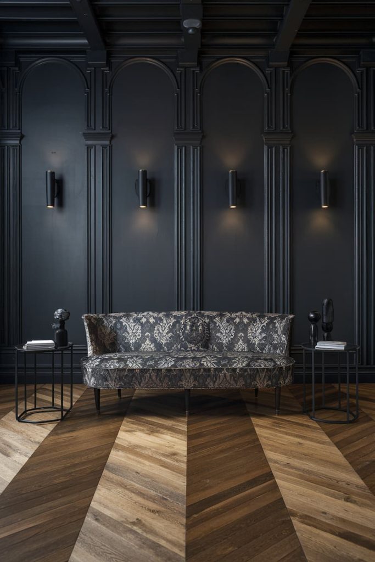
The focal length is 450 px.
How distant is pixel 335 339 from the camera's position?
4.89 metres

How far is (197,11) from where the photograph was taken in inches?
161

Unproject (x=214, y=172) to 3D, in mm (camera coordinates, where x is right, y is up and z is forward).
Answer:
(298, 1177, 4938)

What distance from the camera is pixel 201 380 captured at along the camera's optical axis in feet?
11.9

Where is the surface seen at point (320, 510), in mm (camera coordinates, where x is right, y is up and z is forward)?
(615, -1056, 2096)

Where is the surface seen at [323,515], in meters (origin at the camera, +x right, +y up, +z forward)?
(0.61, -1.05, 2.04)

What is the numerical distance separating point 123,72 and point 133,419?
12.0 ft

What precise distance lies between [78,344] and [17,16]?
3.38m

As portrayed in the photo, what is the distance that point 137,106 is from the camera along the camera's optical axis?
4949 mm

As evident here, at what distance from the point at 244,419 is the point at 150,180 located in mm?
2712

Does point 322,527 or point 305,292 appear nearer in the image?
point 322,527

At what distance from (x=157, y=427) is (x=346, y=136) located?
3.67 metres

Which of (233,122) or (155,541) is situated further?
(233,122)

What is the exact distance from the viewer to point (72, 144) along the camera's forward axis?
195 inches

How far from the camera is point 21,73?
194 inches

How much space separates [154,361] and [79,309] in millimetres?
1599

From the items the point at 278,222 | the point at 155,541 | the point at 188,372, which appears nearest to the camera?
the point at 155,541

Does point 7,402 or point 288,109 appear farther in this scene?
point 288,109

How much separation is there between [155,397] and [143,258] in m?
1.53

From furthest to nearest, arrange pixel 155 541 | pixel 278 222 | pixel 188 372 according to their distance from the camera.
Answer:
pixel 278 222 → pixel 188 372 → pixel 155 541

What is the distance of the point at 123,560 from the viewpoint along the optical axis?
1.70m

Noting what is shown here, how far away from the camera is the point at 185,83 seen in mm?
4938

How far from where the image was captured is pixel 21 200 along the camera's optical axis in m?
4.93
